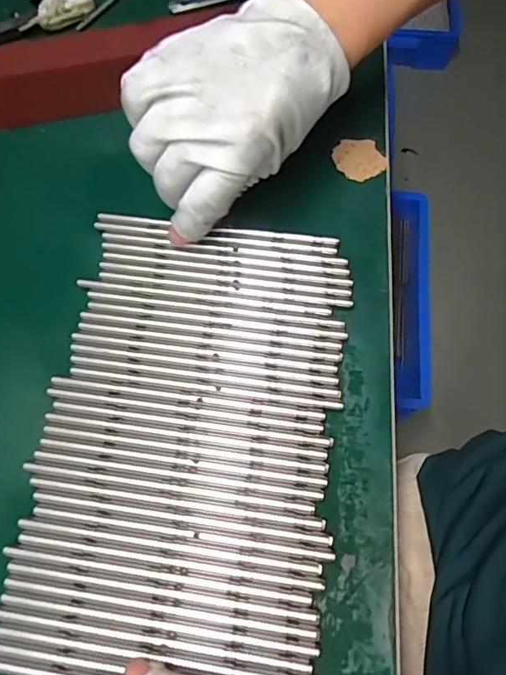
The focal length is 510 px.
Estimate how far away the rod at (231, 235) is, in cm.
28.1
